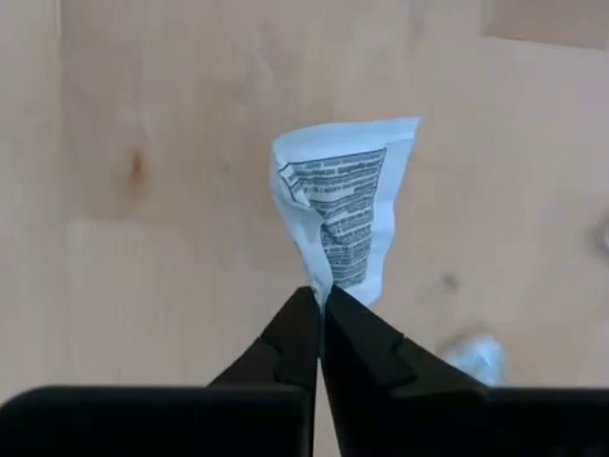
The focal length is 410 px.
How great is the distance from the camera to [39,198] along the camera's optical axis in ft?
0.453

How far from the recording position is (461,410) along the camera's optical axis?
3.9 centimetres

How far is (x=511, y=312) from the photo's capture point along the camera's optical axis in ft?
0.588

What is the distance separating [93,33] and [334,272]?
4.19 inches

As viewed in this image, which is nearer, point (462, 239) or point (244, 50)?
point (244, 50)

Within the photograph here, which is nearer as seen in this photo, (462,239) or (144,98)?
(144,98)

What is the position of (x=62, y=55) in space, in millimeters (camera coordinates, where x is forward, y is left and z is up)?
(125, 78, 56)

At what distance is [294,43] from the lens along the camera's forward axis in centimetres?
13.5

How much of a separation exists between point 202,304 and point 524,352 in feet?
0.466

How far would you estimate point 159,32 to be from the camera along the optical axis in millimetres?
128

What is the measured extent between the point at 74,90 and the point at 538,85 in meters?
0.160

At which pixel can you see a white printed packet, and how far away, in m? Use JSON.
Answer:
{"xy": [344, 210], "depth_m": 0.105}

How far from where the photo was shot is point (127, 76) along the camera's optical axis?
130 mm

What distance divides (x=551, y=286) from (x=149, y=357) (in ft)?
0.557

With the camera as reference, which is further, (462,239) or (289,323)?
(462,239)

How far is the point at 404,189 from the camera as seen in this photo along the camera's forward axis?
15.6cm

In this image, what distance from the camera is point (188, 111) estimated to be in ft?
0.447

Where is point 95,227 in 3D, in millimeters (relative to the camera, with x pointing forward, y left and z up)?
(144, 77, 0)
